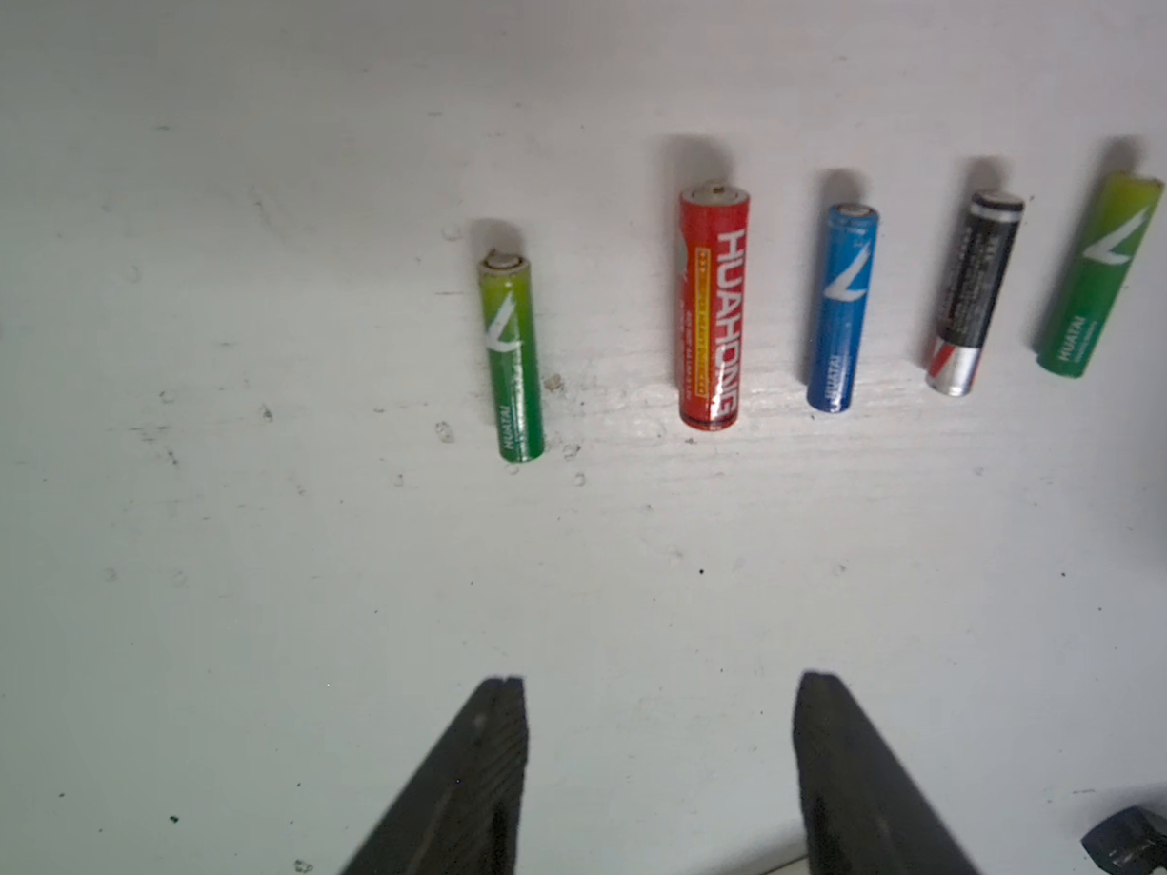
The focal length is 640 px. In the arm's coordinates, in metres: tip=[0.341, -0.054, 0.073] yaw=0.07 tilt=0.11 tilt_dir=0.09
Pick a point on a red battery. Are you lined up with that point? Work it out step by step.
Red battery: pixel (711, 310)
Going straight down, the gripper lands at: (638, 440)
Error right in the image ≈ 0.014 m
Error up in the image ≈ 0.037 m
Image right, in the arm's axes = (cos(yaw), sin(yaw)) = (cos(0.07), sin(0.07)) = (0.998, 0.070)
Image up, in the arm's axes = (-sin(yaw), cos(yaw)) = (-0.070, 0.998)
Move = error right * image right + error up * image up = 0.014 * (0.998, 0.070) + 0.037 * (-0.070, 0.998) = (0.011, 0.038) m
New position = tip + move = (0.341, -0.054) + (0.011, 0.038) = (0.352, -0.016) m
Distance to move = sqrt(0.011^2 + 0.038^2) = 0.040 m
Lined up (within 0.02 m)? 0.040 >= 0.02, so no
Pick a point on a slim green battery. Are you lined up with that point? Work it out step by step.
Slim green battery: pixel (1124, 207)
Going straight down, the gripper lands at: (638, 440)
Error right in the image ≈ 0.100 m
Error up in the image ≈ 0.052 m
Image right, in the arm's axes = (cos(yaw), sin(yaw)) = (cos(0.07), sin(0.07)) = (0.998, 0.070)
Image up, in the arm's axes = (-sin(yaw), cos(yaw)) = (-0.070, 0.998)
Move = error right * image right + error up * image up = 0.100 * (0.998, 0.070) + 0.052 * (-0.070, 0.998) = (0.096, 0.059) m
New position = tip + move = (0.341, -0.054) + (0.096, 0.059) = (0.437, 0.005) m
Distance to move = sqrt(0.096^2 + 0.059^2) = 0.113 m
Lined up (within 0.02 m)? 0.113 >= 0.02, so no
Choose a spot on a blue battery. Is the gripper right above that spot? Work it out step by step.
Blue battery: pixel (851, 223)
Going straight down, the gripper lands at: (638, 440)
Error right in the image ≈ 0.042 m
Error up in the image ≈ 0.051 m
Image right, in the arm's axes = (cos(yaw), sin(yaw)) = (cos(0.07), sin(0.07)) = (0.998, 0.070)
Image up, in the arm's axes = (-sin(yaw), cos(yaw)) = (-0.070, 0.998)
Move = error right * image right + error up * image up = 0.042 * (0.998, 0.070) + 0.051 * (-0.070, 0.998) = (0.038, 0.054) m
New position = tip + move = (0.341, -0.054) + (0.038, 0.054) = (0.379, 0.000) m
Distance to move = sqrt(0.038^2 + 0.054^2) = 0.066 m
Lined up (within 0.02 m)? 0.066 >= 0.02, so no
